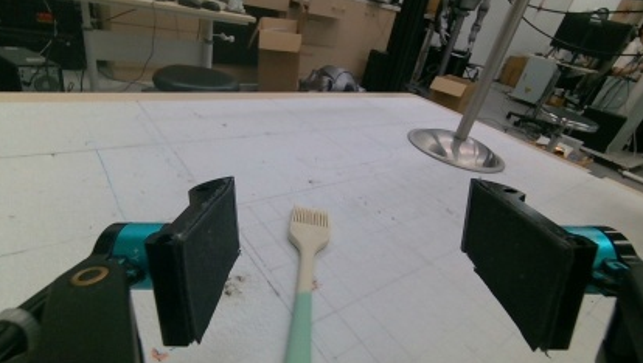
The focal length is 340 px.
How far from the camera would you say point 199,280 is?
0.242 feet

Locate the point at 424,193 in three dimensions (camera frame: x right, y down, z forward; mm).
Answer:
(114, 13, 374)

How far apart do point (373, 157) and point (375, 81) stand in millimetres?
3148

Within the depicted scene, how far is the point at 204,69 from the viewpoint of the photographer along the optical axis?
1.392 meters

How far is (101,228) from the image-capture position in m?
0.228

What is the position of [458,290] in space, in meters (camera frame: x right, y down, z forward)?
(0.101, 0.081, 0.248)

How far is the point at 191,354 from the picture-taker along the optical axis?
16.8 centimetres

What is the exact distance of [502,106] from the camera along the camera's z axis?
4075mm

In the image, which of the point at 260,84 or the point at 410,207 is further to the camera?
the point at 260,84

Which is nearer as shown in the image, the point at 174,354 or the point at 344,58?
the point at 174,354

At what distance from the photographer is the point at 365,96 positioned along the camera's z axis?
2.259 feet

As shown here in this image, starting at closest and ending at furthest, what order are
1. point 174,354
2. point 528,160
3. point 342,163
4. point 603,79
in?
point 174,354 < point 342,163 < point 528,160 < point 603,79

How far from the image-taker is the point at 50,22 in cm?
199.3

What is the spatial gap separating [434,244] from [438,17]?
157.49 inches

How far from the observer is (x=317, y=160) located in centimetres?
39.1

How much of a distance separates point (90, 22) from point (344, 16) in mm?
2095

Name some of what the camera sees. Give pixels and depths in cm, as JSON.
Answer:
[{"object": "brush", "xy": [303, 276], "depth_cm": 22.8}]

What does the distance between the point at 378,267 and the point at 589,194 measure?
0.409 m
